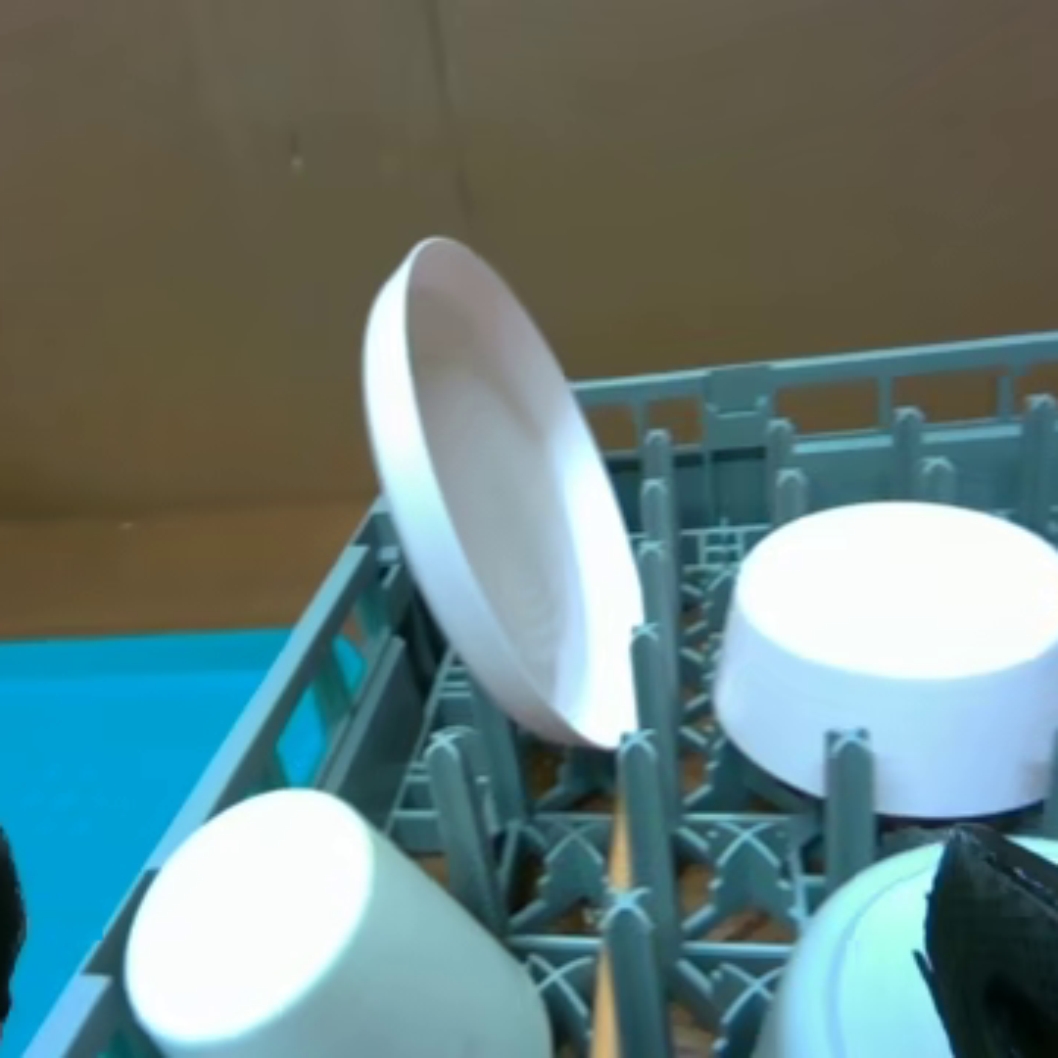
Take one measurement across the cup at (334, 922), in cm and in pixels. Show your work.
Actual size ≈ 7.5 cm
Endpoints: (133, 922), (477, 922)
Apparent size = 477 - 133 = 344 px
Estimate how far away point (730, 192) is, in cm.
53.6
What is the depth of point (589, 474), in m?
0.405
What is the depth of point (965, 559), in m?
0.286
